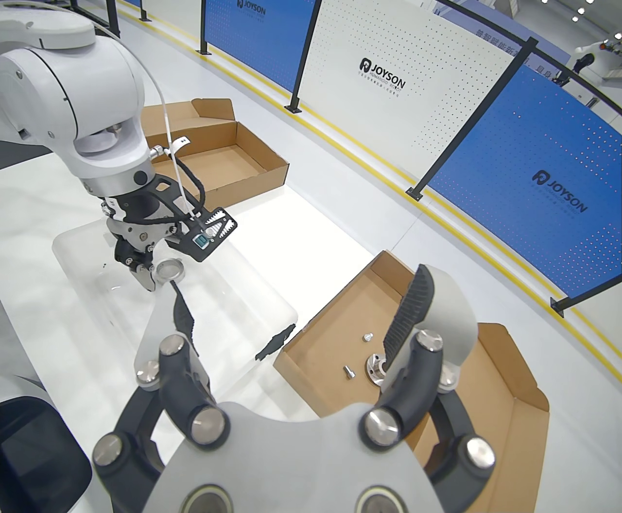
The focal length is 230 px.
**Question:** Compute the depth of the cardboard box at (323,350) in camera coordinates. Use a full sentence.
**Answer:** The scene depth at the cardboard box at (323,350) is 15.6 inches.

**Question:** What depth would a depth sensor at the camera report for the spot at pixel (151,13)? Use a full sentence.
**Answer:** From the viewpoint of this photo, the spot at pixel (151,13) is 110.4 inches away.

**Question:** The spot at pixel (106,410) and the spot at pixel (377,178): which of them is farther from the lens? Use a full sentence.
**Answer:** When the spot at pixel (106,410) and the spot at pixel (377,178) are compared by camera distance, the farther is the spot at pixel (377,178).

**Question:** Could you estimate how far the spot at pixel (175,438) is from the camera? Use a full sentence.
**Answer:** In this image, the depth of the spot at pixel (175,438) is roughly 11.3 inches.

